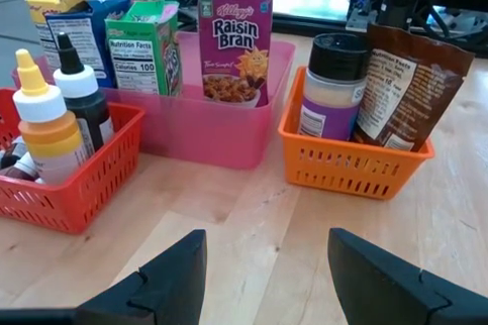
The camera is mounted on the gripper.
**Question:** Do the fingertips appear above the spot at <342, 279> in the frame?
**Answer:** Yes.

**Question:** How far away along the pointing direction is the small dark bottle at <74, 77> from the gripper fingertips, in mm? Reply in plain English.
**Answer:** The small dark bottle at <74, 77> lies ahead of the gripper tips, along the gripper axis, by 142mm.

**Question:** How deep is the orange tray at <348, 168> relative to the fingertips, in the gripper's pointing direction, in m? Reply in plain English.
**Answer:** The axial distance from the jaws to the orange tray at <348, 168> is 0.15m.

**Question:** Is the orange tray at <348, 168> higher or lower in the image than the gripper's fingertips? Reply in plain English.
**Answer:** In the image, the orange tray at <348, 168> appears higher than the gripper's fingertips.

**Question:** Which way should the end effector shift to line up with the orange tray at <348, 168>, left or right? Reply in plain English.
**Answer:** Compared with the jaws, the orange tray at <348, 168> is off to the right.

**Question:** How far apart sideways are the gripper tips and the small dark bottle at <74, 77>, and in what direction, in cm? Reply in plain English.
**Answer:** The horizontal offset in the image from the tool tip to the small dark bottle at <74, 77> is 12cm left.

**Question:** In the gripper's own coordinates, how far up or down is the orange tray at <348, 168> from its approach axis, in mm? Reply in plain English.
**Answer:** The up/down move of the end effector in its own frame that lines it up with the orange tray at <348, 168> is 22mm down.

